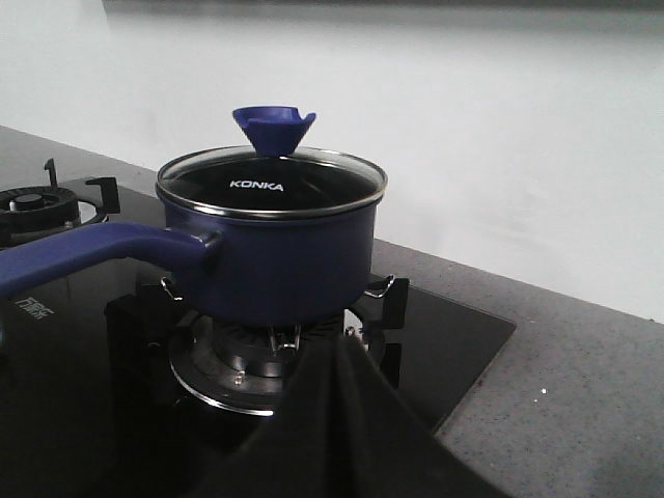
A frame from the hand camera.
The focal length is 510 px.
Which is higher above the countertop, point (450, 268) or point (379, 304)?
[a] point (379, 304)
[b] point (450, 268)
[a] point (379, 304)
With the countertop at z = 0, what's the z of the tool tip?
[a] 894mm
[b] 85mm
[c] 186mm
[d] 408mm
[c] 186mm
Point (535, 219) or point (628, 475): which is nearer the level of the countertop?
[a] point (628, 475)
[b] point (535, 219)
[a] point (628, 475)
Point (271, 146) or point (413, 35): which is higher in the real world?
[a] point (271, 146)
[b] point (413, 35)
[b] point (413, 35)
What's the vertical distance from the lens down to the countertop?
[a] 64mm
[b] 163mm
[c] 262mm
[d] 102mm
[c] 262mm
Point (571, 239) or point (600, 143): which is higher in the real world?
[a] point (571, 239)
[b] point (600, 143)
[b] point (600, 143)
